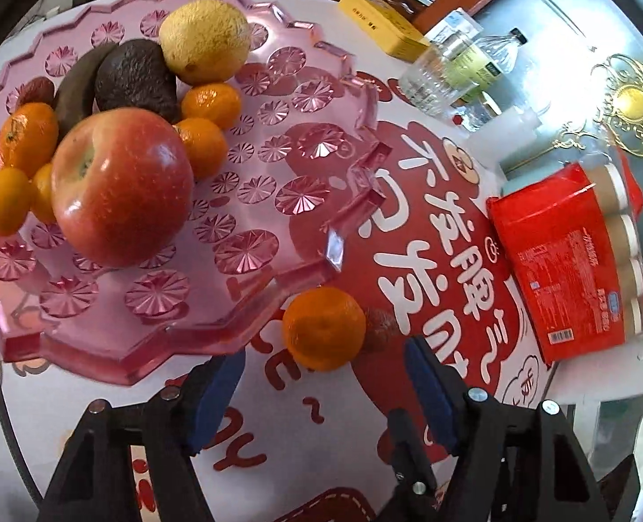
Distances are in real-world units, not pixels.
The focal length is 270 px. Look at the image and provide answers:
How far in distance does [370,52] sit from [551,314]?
46.3 cm

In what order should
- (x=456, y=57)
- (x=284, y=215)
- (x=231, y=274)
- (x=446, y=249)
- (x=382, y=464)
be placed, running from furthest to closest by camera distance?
(x=456, y=57)
(x=446, y=249)
(x=382, y=464)
(x=284, y=215)
(x=231, y=274)

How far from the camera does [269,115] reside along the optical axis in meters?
0.17

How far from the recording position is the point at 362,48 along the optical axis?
315 millimetres

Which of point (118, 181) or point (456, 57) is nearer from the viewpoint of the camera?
point (118, 181)

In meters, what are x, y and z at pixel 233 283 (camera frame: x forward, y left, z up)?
(0.100, 0.034, -0.008)

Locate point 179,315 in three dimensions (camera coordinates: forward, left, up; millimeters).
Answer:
(83, 48, -18)

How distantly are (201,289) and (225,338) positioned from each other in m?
0.03

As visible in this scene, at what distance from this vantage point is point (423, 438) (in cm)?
18.3

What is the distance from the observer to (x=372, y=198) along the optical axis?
0.12 m

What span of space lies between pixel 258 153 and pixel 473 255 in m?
0.25

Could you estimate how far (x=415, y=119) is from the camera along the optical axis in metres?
0.30

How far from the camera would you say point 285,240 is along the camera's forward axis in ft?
0.39

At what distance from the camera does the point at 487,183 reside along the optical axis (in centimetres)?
34.9

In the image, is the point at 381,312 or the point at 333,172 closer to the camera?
the point at 333,172

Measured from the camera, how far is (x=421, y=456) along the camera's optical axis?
108 mm

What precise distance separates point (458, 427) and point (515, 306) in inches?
12.78
